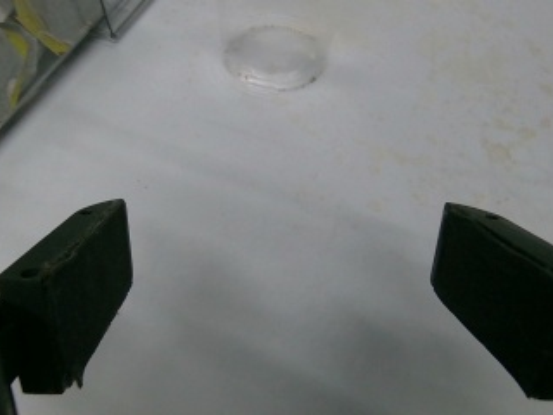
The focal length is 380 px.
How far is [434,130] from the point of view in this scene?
16.4 cm

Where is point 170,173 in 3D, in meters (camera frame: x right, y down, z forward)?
(-0.041, -0.013, 0.143)

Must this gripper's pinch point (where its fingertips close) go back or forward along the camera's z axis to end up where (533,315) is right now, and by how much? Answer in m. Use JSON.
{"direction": "back", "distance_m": 0.042}

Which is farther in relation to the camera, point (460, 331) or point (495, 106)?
point (495, 106)

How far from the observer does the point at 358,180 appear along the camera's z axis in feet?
0.487

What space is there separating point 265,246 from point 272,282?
0.013 meters

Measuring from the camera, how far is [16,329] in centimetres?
5.9

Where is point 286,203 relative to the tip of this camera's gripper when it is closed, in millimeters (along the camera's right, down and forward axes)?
(3, -8, 28)

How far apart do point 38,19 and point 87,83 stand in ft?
0.099

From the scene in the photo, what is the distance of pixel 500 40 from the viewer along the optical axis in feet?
0.649

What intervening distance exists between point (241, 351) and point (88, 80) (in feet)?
0.446

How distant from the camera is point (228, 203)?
0.456ft

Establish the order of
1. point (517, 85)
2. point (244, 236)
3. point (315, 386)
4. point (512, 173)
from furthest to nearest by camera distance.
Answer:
point (517, 85) > point (512, 173) > point (244, 236) > point (315, 386)

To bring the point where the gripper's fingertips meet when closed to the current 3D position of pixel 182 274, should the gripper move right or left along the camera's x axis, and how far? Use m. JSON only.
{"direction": "left", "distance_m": 0.032}

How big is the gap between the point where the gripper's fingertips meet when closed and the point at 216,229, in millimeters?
30

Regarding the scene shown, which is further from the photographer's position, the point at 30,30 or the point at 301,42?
the point at 301,42

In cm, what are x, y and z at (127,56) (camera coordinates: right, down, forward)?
(-7.2, -7.2, 17.4)

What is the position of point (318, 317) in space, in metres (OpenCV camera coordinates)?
(0.013, 0.035, 0.121)

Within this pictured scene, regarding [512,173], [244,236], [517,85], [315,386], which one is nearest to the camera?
[315,386]

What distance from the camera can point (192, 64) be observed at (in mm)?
174

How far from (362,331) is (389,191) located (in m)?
0.055

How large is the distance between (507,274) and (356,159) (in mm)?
85

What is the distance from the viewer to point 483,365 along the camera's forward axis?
0.118 metres

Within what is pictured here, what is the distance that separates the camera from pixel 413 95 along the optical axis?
0.569 feet

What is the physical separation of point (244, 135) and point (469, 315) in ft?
0.341

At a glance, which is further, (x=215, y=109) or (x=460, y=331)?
(x=215, y=109)

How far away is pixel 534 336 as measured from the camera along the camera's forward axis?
0.071 m
